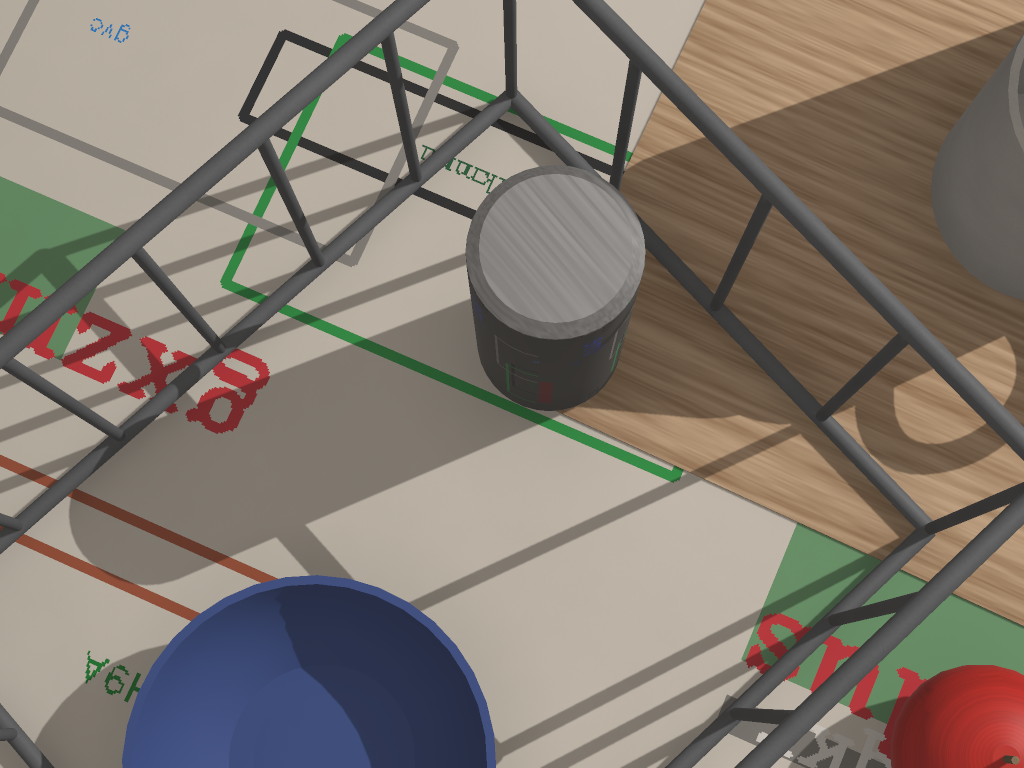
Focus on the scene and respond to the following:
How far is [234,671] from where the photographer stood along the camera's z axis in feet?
1.943

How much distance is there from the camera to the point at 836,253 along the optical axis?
0.471 meters

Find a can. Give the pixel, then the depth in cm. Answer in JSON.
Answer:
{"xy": [553, 284], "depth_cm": 49.2}

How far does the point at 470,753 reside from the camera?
1.881ft

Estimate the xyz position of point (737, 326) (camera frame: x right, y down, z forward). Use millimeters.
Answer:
(83, -21, 619)

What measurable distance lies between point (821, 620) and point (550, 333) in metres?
0.177

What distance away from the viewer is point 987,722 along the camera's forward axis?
54.7 cm

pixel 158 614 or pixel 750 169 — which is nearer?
pixel 750 169

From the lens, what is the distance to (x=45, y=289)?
63.2 cm

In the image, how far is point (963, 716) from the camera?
1.805 feet

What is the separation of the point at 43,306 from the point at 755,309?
0.271m

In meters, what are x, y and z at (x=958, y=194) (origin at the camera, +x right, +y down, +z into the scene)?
(0.159, -0.067, 0.600)

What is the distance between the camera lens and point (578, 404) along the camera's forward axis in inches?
24.24

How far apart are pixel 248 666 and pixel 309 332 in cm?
12.4

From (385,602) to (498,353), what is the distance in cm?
9.5

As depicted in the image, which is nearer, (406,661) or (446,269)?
(406,661)

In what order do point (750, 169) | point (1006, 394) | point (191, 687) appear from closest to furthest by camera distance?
point (750, 169) → point (191, 687) → point (1006, 394)

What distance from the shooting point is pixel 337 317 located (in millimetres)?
629
